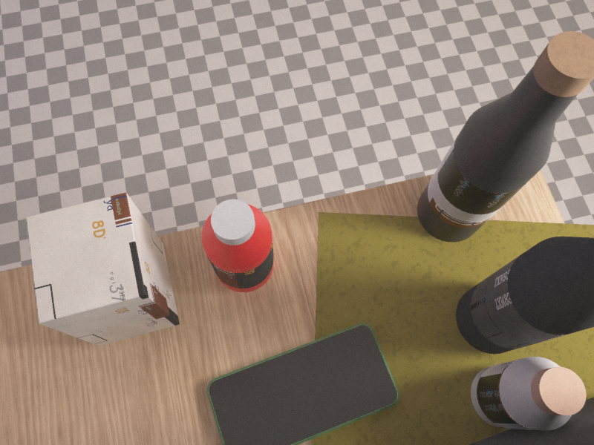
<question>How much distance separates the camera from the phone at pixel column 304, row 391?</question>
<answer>~0.433 metres</answer>
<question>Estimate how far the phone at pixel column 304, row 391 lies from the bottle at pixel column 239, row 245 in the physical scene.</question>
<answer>~0.139 metres</answer>
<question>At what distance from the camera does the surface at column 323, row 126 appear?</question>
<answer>~1.227 metres</answer>
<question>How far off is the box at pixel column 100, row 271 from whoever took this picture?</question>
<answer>~0.350 metres</answer>
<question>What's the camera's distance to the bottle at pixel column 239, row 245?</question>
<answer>~0.380 metres</answer>
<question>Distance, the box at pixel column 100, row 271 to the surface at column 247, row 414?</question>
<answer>~0.169 metres</answer>
